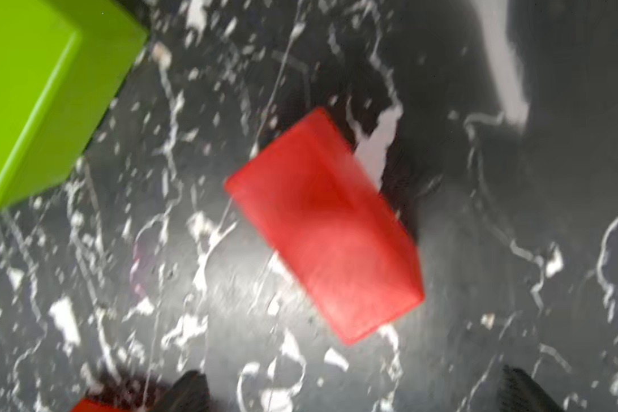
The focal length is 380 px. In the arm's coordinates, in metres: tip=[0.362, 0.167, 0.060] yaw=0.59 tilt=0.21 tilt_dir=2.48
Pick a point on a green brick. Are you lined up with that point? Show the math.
Green brick: pixel (38, 50)
Where the gripper would land: (366, 341)
Error right in the image ≈ -0.083 m
Error up in the image ≈ 0.076 m
Image right, in the arm's axes = (cos(yaw), sin(yaw)) = (cos(0.59), sin(0.59)) = (0.831, 0.556)
Image up, in the arm's axes = (-sin(yaw), cos(yaw)) = (-0.556, 0.831)
Move = error right × image right + error up × image up = -0.083 × (0.831, 0.556) + 0.076 × (-0.556, 0.831) = (-0.111, 0.017) m
Target = tip + move = (0.362, 0.167) + (-0.111, 0.017) = (0.251, 0.184) m
Length of the move = √((-0.111)² + 0.017²) = 0.112 m
Lined up (within 0.02 m)? 0.112 ≥ 0.02, so no
